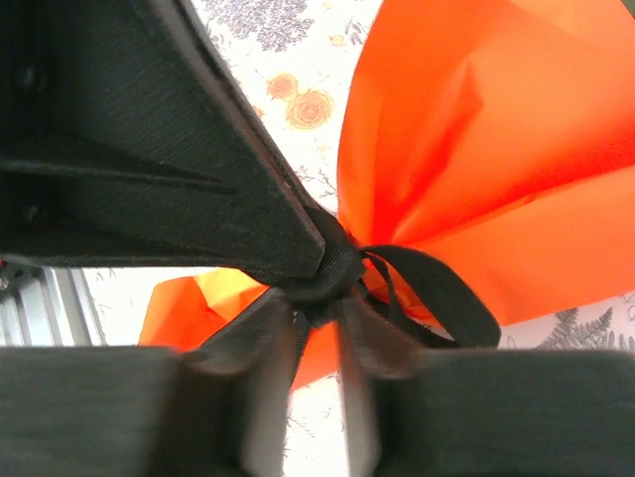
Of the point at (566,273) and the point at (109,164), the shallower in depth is the point at (109,164).
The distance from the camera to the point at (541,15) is 213 millimetres.
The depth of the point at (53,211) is 93 millimetres.
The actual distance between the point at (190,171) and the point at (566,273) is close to 187 millimetres.
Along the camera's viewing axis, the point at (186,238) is 104 millimetres out.
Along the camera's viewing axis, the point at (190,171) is 94 millimetres out.
